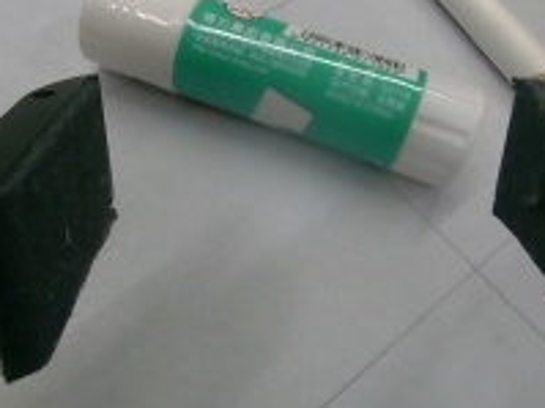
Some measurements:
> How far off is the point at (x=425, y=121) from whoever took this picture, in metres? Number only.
0.132
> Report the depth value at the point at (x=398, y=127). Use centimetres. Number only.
13.3
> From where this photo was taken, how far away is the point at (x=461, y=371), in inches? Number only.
5.1
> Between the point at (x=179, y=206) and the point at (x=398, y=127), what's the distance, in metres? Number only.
0.054
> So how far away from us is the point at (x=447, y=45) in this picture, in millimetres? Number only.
174
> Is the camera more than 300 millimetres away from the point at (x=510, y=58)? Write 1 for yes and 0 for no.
0
